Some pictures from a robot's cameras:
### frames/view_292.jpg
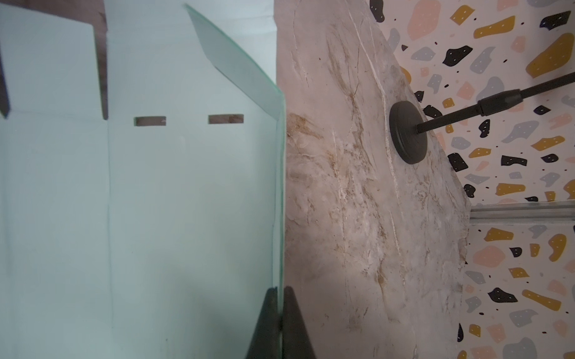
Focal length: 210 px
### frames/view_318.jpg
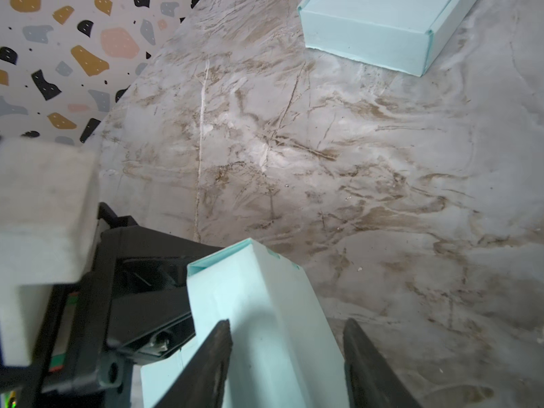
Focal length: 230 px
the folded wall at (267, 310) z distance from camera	0.101 metres
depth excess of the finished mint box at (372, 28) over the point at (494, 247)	0.059 metres
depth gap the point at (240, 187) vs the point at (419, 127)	0.065 metres
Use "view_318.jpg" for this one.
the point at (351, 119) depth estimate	0.229 metres
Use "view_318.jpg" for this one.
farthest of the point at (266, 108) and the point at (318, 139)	the point at (266, 108)
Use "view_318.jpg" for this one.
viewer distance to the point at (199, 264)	0.128 metres
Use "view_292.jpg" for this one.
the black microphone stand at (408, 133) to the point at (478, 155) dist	0.279 metres
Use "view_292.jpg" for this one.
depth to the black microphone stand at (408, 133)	0.384 metres
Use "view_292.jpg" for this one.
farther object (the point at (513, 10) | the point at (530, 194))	the point at (530, 194)
